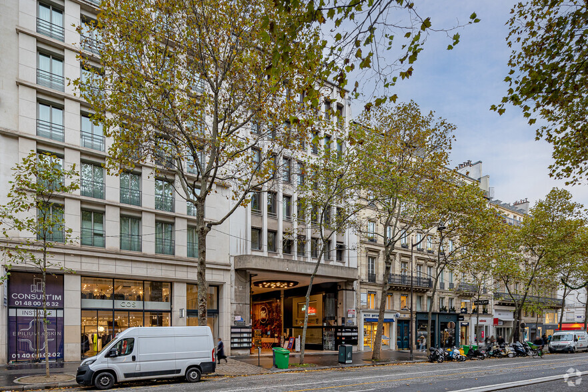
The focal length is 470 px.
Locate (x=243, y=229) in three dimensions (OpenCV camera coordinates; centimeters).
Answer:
(-343, 225, 3231)

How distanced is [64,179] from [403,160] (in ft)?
64.1

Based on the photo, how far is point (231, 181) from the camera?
104 feet

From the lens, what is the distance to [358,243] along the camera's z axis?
4047cm

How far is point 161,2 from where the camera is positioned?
760 inches

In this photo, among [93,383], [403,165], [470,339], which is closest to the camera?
[93,383]

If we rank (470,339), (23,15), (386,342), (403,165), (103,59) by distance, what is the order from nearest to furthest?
1. (103,59)
2. (23,15)
3. (403,165)
4. (386,342)
5. (470,339)

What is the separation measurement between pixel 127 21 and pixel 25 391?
13.8 metres

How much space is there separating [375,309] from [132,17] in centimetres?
3140

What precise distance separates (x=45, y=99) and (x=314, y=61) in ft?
66.3

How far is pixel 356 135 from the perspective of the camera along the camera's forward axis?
512 inches

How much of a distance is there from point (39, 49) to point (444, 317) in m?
43.3

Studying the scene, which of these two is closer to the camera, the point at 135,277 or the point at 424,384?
the point at 424,384

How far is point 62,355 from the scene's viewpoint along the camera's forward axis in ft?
77.7

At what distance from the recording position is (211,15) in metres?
19.5

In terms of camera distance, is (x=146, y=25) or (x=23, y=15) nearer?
(x=146, y=25)

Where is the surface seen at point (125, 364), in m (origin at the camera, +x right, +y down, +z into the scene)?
(-5.92, 5.89, 16.62)

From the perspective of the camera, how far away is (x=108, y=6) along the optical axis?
18.5 m

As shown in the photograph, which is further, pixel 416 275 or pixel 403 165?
pixel 416 275

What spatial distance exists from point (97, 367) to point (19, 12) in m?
18.4

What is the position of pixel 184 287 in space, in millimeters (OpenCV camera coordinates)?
(-6681, 5584, 28922)

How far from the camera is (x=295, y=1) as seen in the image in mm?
7562

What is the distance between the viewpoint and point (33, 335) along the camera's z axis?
2291cm
